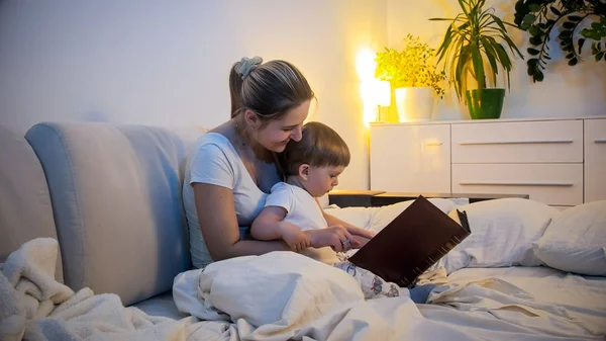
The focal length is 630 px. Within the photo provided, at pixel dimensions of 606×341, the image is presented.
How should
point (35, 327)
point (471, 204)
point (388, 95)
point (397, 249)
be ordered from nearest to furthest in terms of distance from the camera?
point (35, 327) < point (397, 249) < point (471, 204) < point (388, 95)

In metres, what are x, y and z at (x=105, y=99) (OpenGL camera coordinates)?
(-0.55, 0.20, -1.73)

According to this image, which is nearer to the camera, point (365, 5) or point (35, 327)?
point (35, 327)

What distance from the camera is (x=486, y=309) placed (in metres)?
1.31

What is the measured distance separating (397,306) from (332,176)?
0.52 m

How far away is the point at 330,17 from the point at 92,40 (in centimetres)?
207

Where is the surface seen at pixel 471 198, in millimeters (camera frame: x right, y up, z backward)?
(738, -124, -2746)

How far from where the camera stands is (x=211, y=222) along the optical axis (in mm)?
1446

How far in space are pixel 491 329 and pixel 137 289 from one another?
754 mm

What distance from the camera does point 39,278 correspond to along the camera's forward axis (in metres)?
1.03

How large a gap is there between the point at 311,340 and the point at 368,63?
3.28 m

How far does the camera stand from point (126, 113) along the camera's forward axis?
6.04 feet

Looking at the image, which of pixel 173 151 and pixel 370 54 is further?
pixel 370 54

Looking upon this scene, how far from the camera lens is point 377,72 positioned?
418cm

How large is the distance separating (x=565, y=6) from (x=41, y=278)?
12.4ft

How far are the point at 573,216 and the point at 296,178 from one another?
0.92m

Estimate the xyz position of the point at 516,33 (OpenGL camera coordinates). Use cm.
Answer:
(144, 92, -421)

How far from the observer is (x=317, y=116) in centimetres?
334

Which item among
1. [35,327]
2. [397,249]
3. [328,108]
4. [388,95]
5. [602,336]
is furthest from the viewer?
[388,95]

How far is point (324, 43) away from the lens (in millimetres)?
3455

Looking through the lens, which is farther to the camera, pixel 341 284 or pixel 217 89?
pixel 217 89

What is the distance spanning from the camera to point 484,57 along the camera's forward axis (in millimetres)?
4273

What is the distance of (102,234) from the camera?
1298 mm
